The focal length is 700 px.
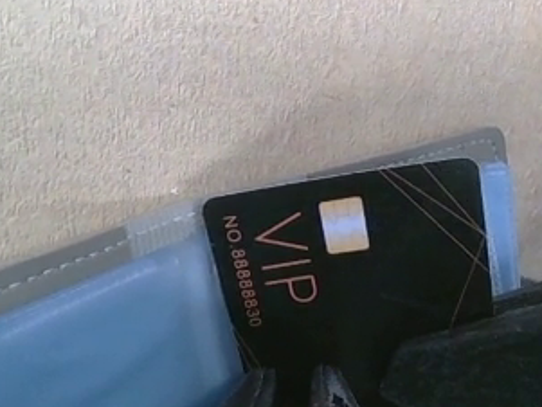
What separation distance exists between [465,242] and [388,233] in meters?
0.015

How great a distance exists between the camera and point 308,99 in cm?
15.4

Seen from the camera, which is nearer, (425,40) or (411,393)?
(411,393)

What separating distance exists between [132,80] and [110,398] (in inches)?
2.32

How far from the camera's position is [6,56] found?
0.414 ft

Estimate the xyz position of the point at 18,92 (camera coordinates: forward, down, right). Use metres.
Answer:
(0.127, -0.019, -0.043)

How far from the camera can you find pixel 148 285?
131 mm

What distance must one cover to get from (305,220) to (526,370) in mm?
51

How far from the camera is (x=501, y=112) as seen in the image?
0.594 feet

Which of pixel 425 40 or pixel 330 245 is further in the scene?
pixel 425 40

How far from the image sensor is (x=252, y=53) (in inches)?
5.79

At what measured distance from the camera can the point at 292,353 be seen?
0.470ft

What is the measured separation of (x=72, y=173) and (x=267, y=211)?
0.120 ft

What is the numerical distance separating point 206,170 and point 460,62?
0.236 feet

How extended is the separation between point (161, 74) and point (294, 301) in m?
0.051

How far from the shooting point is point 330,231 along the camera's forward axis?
5.40 inches

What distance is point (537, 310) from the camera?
4.96 inches

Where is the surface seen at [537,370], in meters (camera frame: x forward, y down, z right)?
(0.123, 0.030, 0.049)

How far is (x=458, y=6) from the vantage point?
0.171m

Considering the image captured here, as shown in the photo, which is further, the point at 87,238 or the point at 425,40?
the point at 425,40

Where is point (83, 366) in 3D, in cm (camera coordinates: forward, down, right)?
(12.2, 2.8, -3.2)
